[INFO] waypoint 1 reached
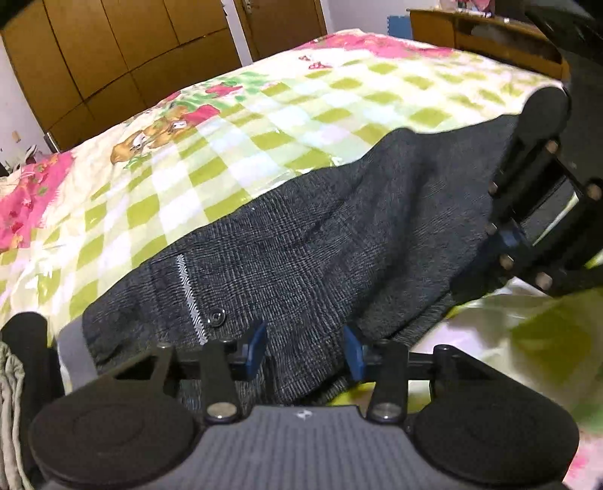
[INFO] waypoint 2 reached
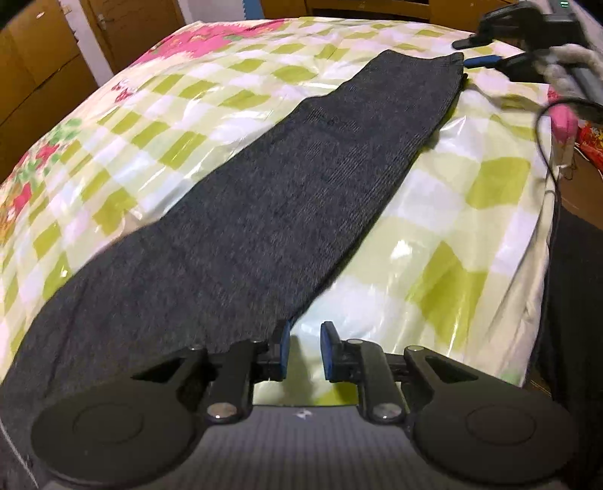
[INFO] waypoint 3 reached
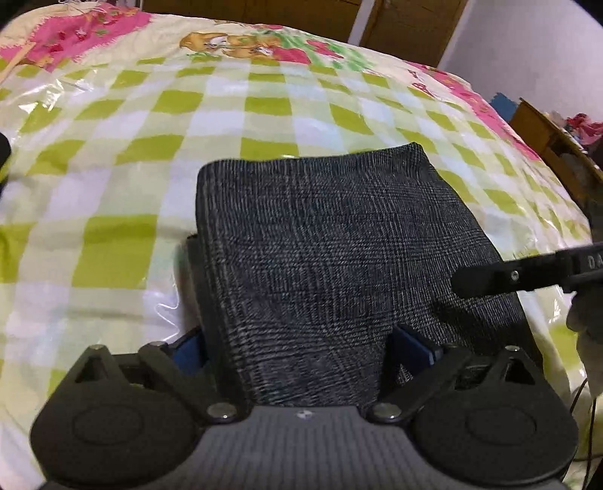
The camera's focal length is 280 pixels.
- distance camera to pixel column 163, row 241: 0.16 m
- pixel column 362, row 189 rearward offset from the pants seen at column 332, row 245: 0.03 m
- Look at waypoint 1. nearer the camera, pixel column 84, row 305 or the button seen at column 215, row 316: the button seen at column 215, row 316
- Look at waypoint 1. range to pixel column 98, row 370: 0.17 m
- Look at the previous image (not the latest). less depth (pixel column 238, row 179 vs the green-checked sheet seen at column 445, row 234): the green-checked sheet seen at column 445, row 234
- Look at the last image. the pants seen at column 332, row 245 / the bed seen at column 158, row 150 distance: 0.18 m
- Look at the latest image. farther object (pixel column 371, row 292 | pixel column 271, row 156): pixel column 271, row 156
